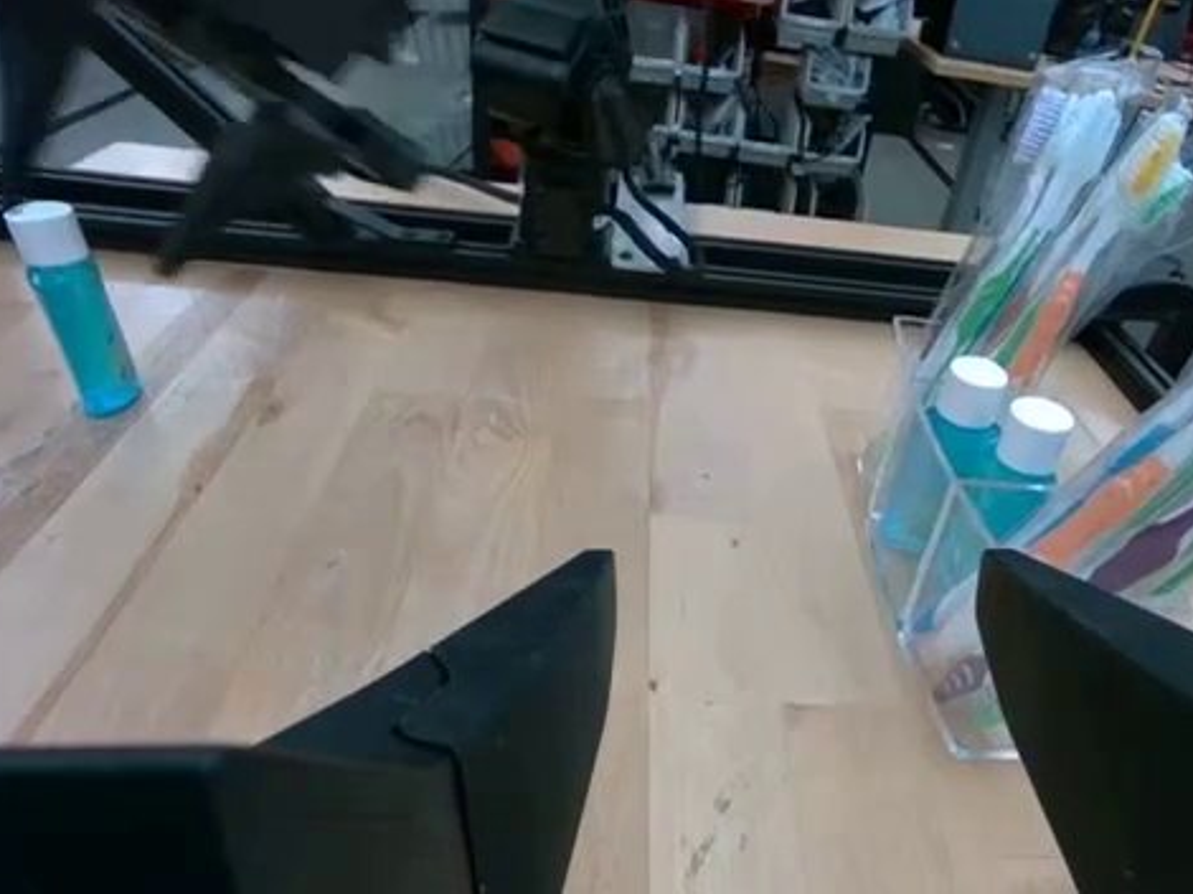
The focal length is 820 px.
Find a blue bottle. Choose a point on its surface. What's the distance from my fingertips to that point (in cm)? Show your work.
Where the fingertips would meet: at (796, 580), depth ≈ 10.9 cm
Blue bottle: at (62, 270), depth ≈ 33.3 cm
Ahead = object depth - fingertip depth = 33.3 - 10.9 = 22.4 cm
Right of the fingertips ≈ -28.0 cm
Down from the fingertips ≈ -8.8 cm
Total distance = sqrt(ahead^2 + right^2 + down^2) = sqrt(22.4^2 + (-28.0)^2 + (-8.8)^2) = 36.9 cm
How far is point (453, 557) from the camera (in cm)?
32.8
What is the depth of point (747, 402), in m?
0.451
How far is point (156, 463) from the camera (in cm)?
34.9
